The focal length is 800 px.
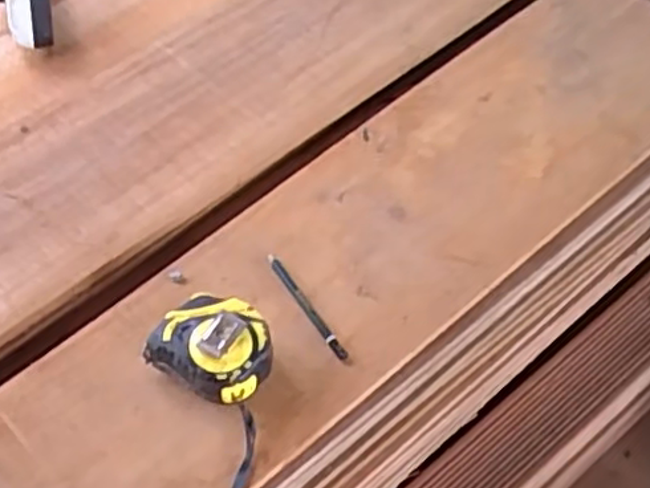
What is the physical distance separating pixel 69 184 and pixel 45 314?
0.134 m

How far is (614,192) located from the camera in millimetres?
707

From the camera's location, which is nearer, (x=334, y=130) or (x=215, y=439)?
(x=215, y=439)

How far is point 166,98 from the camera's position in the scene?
750 mm

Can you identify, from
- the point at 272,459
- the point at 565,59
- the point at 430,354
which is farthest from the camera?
the point at 565,59

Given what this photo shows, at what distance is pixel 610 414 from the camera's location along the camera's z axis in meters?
0.763

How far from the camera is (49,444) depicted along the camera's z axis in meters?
0.537

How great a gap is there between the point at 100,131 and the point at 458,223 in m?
0.327

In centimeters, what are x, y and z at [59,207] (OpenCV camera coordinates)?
(-22.7, -3.1, 66.4)

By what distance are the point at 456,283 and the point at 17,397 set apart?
13.49 inches

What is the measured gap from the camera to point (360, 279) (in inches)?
24.74

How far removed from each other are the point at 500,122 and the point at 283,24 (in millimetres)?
228

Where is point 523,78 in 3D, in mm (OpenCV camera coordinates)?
(172, -143, 768)

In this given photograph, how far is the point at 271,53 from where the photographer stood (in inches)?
30.65

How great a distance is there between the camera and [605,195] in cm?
70.4

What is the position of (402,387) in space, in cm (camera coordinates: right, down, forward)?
(5.7, 10.8, 59.7)

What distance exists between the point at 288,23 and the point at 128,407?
0.424m

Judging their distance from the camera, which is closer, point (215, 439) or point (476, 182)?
point (215, 439)

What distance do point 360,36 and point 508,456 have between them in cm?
41.5

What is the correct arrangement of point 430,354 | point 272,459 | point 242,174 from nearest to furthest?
point 272,459, point 430,354, point 242,174

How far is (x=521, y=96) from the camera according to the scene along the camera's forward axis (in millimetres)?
756

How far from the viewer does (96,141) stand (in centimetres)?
71.7

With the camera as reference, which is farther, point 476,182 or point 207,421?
point 476,182
